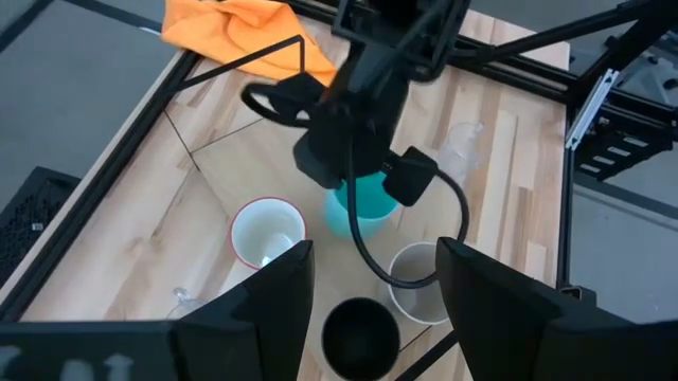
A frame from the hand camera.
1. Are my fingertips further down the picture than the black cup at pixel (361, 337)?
no
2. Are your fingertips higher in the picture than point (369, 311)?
yes
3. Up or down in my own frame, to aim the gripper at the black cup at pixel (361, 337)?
down
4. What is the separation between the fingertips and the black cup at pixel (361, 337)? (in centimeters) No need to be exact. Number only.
28
